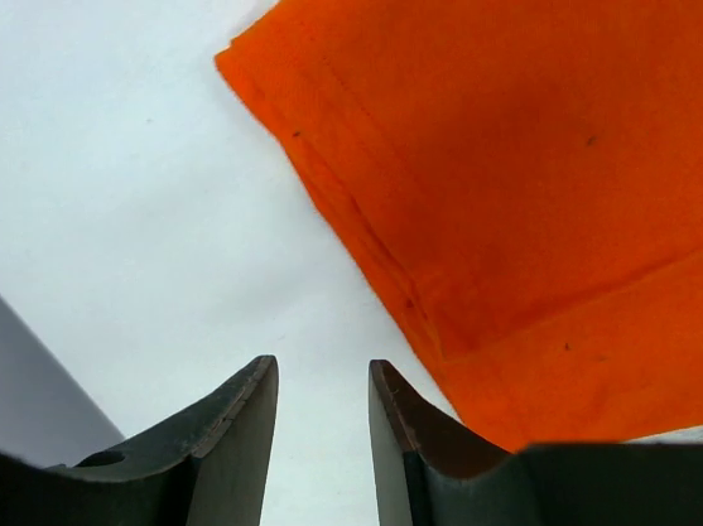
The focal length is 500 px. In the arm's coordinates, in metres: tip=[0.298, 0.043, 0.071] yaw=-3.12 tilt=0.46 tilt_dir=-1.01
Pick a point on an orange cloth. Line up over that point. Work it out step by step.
Orange cloth: at (526, 167)
Where the gripper would land: (362, 287)
Offset right in the picture ≈ 0.053 m
Offset up in the picture ≈ 0.053 m
Picture right, in the arm's axes = (cos(yaw), sin(yaw)) = (cos(-3.12), sin(-3.12)) = (-1.000, -0.022)
Picture up, in the arm's axes = (-sin(yaw), cos(yaw)) = (0.022, -1.000)
Move = offset right × picture right + offset up × picture up = 0.053 × (-1.000, -0.022) + 0.053 × (0.022, -1.000) = (-0.052, -0.054) m
Target = tip + move = (0.298, 0.043) + (-0.052, -0.054) = (0.246, -0.011) m
Distance to move = √((-0.052)² + (-0.054)²) = 0.075 m
Lined up before moving (within 0.02 m)? 0.075 ≥ 0.02, so no
